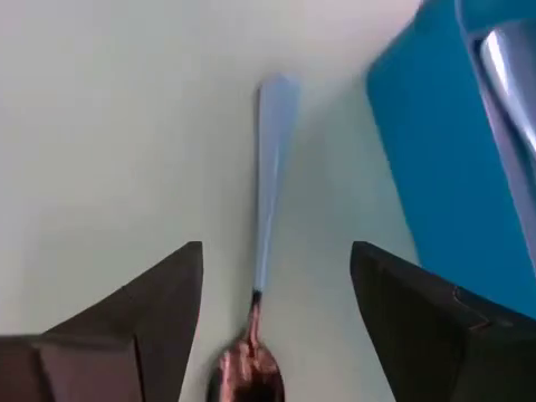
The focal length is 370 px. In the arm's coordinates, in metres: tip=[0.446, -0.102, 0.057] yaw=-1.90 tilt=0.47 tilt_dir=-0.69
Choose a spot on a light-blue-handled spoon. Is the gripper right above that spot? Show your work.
Light-blue-handled spoon: at (270, 178)
Where the gripper would land: (253, 248)
Gap right in the image ≈ 0.008 m
Gap up in the image ≈ 0.031 m
Image right, in the arm's axes = (cos(yaw), sin(yaw)) = (cos(-1.90), sin(-1.90)) = (-0.323, -0.946)
Image up, in the arm's axes = (-sin(yaw), cos(yaw)) = (0.946, -0.323)
Move = gap right × image right + gap up × image up = 0.008 × (-0.323, -0.946) + 0.031 × (0.946, -0.323) = (0.027, -0.018) m
New position = tip + move = (0.446, -0.102) + (0.027, -0.018) = (0.473, -0.120) m
Distance to move = √(0.027² + (-0.018)²) = 0.032 m
Lined up (within 0.02 m)? 0.032 ≥ 0.02, so no
